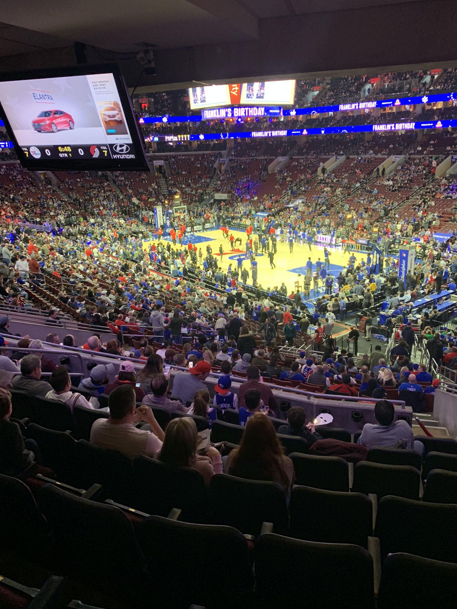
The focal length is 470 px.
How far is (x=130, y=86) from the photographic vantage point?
5088 millimetres

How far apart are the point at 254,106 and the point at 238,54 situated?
28.3 metres

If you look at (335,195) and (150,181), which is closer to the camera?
(335,195)

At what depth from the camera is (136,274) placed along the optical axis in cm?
1933

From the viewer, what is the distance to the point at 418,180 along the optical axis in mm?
33402

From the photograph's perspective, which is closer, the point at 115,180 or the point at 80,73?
the point at 80,73

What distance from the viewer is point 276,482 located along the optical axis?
9.16 feet

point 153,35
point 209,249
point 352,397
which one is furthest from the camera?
point 209,249

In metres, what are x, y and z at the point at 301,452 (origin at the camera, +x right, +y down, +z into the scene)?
(0.61, 1.22, 3.88)

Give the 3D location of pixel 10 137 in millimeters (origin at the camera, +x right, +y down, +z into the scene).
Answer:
(-2486, -1906, 5298)

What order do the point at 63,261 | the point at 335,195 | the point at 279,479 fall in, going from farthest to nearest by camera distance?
the point at 335,195 > the point at 63,261 > the point at 279,479

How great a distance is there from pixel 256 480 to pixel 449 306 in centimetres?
1474

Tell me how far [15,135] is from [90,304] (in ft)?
23.6

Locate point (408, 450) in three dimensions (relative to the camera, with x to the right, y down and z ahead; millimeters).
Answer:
(1410, 1148, 3663)

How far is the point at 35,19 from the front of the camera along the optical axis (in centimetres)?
372

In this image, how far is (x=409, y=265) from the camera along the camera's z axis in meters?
17.1

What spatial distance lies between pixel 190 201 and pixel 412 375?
38.7m

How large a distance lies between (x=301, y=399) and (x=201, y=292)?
12.7 meters

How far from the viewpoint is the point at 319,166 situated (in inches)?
1626

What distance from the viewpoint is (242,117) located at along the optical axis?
37.8 m

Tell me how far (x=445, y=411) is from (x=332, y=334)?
8.81m

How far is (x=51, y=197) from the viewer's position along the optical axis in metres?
40.3
